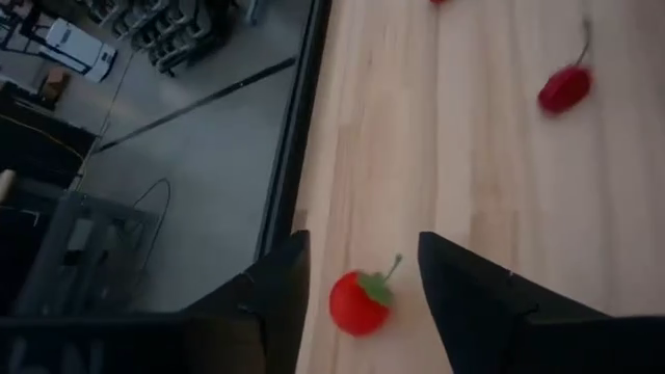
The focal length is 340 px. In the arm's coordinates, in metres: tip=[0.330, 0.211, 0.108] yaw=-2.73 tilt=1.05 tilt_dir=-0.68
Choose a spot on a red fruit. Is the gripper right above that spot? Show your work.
Red fruit: pixel (566, 88)
Going straight down, the gripper lands at: (483, 305)
Offset right in the image ≈ 0.076 m
Offset up in the image ≈ 0.107 m
Image right, in the arm's axes = (cos(yaw), sin(yaw)) = (cos(-2.73), sin(-2.73)) = (-0.916, -0.400)
Image up, in the arm's axes = (-sin(yaw), cos(yaw)) = (0.400, -0.916)
Move = offset right * image right + offset up * image up = 0.076 * (-0.916, -0.400) + 0.107 * (0.400, -0.916) = (-0.027, -0.128) m
Goal = tip + move = (0.330, 0.211) + (-0.027, -0.128) = (0.303, 0.083) m
Distance to move = sqrt((-0.027)^2 + (-0.128)^2) = 0.131 m
Lined up (within 0.02 m)? 0.131 >= 0.02, so no
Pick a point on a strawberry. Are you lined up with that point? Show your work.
Strawberry: pixel (361, 295)
Going straight down, the gripper lands at: (483, 305)
Offset right in the image ≈ -0.060 m
Offset up in the image ≈ 0.009 m
Image right, in the arm's axes = (cos(yaw), sin(yaw)) = (cos(-2.73), sin(-2.73)) = (-0.916, -0.400)
Image up, in the arm's axes = (-sin(yaw), cos(yaw)) = (0.400, -0.916)
Move = offset right * image right + offset up * image up = -0.060 * (-0.916, -0.400) + 0.009 * (0.400, -0.916) = (0.059, 0.016) m
Goal = tip + move = (0.330, 0.211) + (0.059, 0.016) = (0.389, 0.227) m
Distance to move = sqrt(0.059^2 + 0.016^2) = 0.061 m
Lined up (within 0.02 m)? 0.061 >= 0.02, so no
